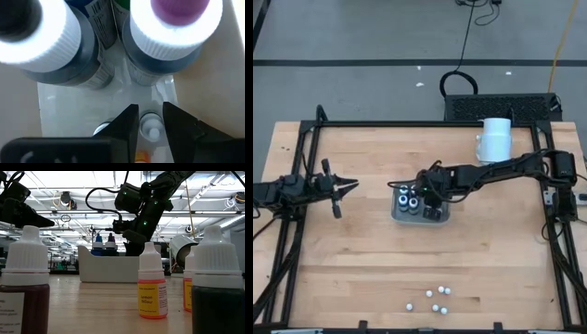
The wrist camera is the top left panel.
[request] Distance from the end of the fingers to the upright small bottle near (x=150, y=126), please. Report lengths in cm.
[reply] 1.5cm
